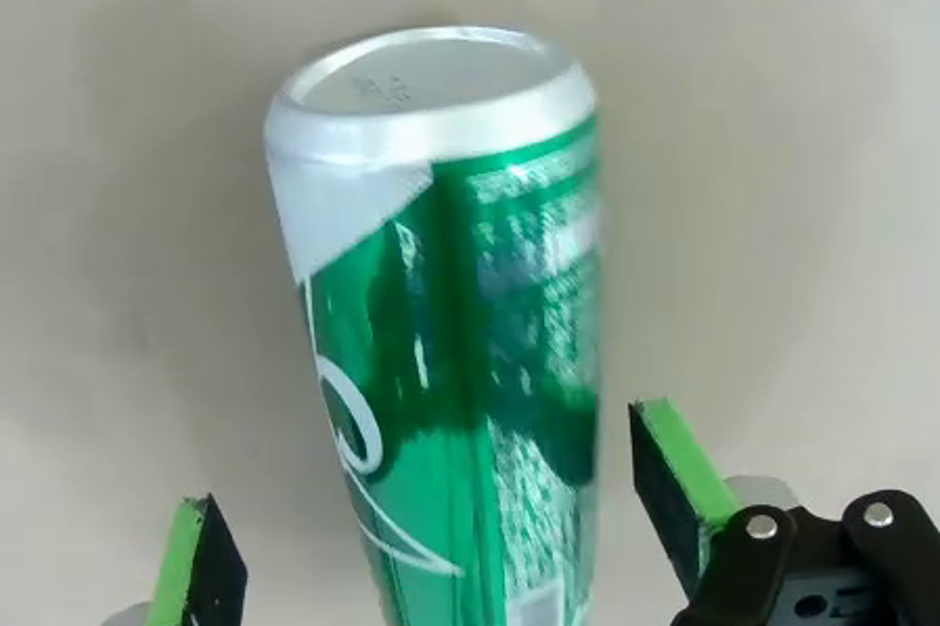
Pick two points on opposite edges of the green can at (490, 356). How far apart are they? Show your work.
True size ≈ 4.8 cm
Edge pixels: (317, 367), (597, 350)
Size in the image = √((597 - 317)² + (367 - 350)²) = 281 px
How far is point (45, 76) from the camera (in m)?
0.139
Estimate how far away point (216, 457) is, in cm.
18.8
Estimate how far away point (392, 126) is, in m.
0.102
